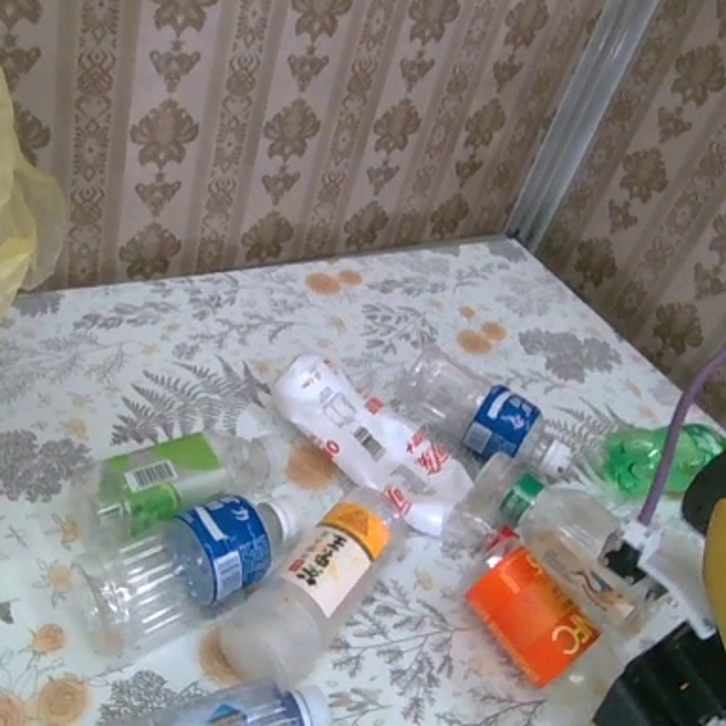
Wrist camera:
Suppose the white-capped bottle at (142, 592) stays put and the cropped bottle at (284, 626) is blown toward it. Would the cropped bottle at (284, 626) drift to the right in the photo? no
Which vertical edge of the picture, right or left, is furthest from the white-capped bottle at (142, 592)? right
